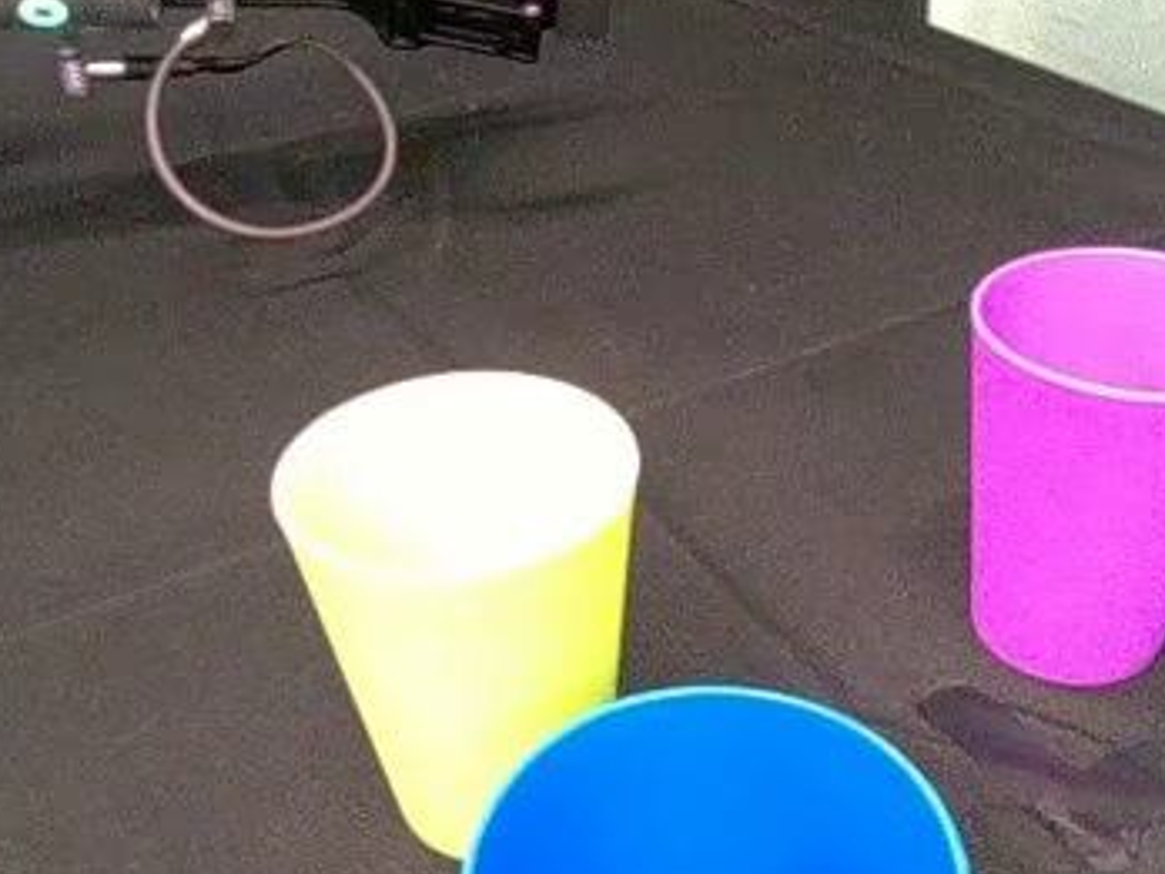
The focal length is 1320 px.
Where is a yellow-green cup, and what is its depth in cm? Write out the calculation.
Location: (456, 503)
Endpoints: (335, 657), (631, 532)
Span in the image = √((631 - 335)² + (657 - 532)²) = 321 px
Real span ≈ 5.7 cm
Distance from the camera = focal length · real span / span in the image = 1320 · 5.7 / 321 = 23.4 cm
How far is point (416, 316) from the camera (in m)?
0.449
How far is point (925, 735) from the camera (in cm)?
28.9
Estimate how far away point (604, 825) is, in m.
0.185
